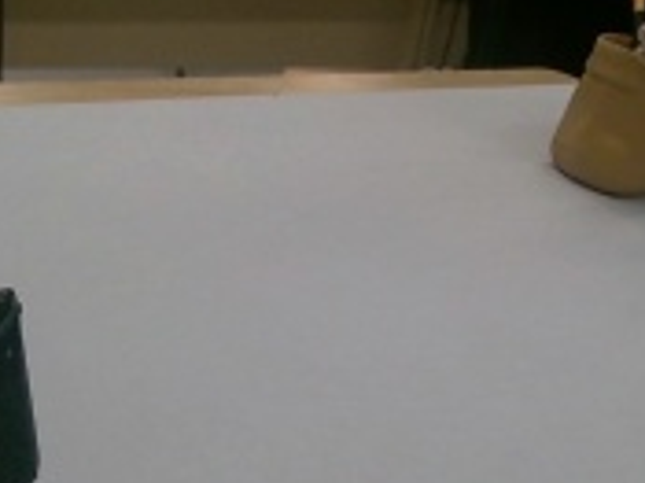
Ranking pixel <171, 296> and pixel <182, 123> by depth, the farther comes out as pixel <182, 123>.
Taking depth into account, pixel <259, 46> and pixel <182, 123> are 57.7 inches apart.
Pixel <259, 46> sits 73.4 inches from the camera.
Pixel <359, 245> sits 13.8 inches from the camera.
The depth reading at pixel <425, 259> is 13.7 inches.
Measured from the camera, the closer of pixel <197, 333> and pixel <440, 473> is pixel <440, 473>.
